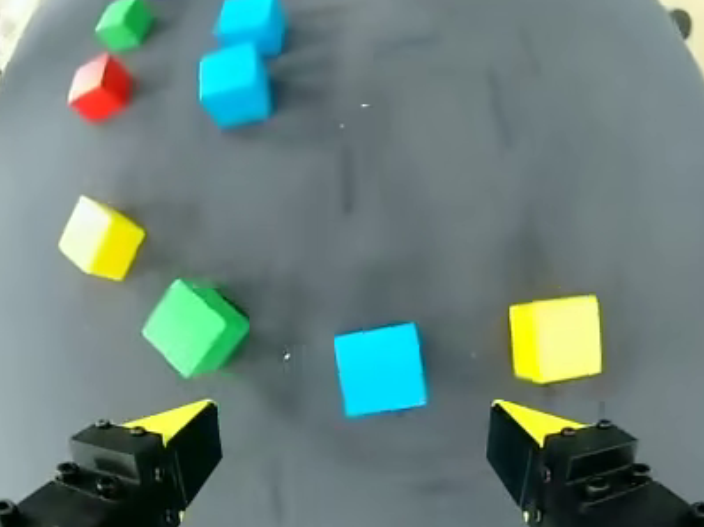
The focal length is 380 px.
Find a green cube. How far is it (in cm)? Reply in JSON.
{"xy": [198, 324], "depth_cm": 13.5}
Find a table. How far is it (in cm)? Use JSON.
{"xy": [533, 129], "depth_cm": 17.4}
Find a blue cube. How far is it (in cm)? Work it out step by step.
Location: (382, 368)
Opposite edges: (337, 378), (423, 363)
Span in pixels = sqrt((423 - 337)^2 + (378 - 363)^2) = 87 px
Actual span ≈ 3.1 cm
Distance = focal length * actual span / span in pixels = 380 * 3.1 / 87 = 13.5 cm
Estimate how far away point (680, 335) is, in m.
0.15
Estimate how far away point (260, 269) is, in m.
0.17
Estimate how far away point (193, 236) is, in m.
0.17
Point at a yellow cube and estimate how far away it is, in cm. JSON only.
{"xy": [554, 338], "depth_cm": 13.0}
